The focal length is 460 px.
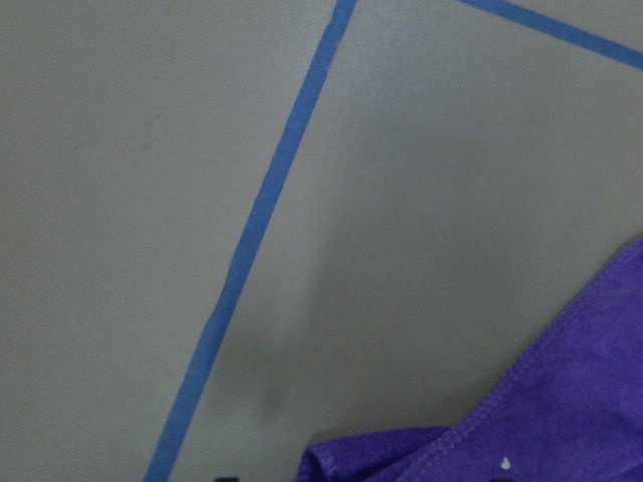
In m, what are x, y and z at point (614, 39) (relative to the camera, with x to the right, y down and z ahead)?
(0.157, -0.108, 0.249)

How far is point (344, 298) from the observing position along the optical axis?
219 millimetres

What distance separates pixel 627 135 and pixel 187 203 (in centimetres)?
22.7

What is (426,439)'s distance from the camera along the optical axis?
204 millimetres

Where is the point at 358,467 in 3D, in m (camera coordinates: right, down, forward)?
(0.015, 0.095, 0.193)

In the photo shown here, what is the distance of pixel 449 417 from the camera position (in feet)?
0.70

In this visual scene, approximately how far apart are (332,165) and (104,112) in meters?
0.11

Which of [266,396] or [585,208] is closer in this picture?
[266,396]

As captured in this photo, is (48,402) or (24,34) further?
(24,34)

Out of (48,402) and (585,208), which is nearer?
(48,402)

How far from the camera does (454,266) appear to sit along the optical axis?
0.23 meters

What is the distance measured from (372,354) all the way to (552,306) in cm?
9.1

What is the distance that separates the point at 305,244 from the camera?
221 mm

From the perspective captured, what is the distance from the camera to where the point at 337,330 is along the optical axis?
0.22 m

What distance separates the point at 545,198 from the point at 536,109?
0.154 ft

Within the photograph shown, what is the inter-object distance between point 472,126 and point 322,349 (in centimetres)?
13.5

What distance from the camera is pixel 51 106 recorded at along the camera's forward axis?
22.3 centimetres

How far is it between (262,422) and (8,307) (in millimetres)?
125

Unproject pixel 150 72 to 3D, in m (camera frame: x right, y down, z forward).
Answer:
(-0.085, -0.082, 0.229)

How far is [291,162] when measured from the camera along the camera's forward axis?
0.745 feet

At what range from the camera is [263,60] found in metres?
0.23
